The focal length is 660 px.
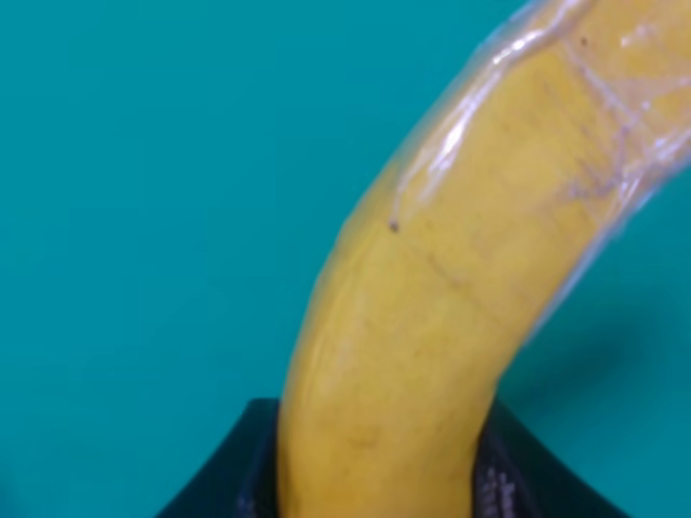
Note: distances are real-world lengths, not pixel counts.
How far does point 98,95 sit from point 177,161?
0.139 ft

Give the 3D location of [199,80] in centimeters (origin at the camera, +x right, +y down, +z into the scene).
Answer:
(-6.4, -7.8, 28.5)

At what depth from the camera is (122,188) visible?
0.935ft

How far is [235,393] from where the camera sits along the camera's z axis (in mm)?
290

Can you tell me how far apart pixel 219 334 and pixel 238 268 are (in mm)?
30

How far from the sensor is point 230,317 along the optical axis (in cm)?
29.0

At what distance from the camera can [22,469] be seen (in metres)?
0.285

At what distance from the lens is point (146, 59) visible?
0.930 ft

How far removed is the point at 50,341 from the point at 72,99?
104mm

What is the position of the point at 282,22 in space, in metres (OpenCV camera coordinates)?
(-0.028, -0.101, 0.280)

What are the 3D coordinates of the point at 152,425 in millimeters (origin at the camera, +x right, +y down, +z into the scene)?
(-85, 72, 289)

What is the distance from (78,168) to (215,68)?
73mm

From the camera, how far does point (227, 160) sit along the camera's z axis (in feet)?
0.942

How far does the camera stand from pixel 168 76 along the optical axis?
0.284 m

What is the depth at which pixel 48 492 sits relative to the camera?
286 millimetres

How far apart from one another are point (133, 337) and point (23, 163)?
0.285 feet

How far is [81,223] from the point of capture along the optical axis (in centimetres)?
28.4

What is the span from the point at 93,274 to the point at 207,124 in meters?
0.082
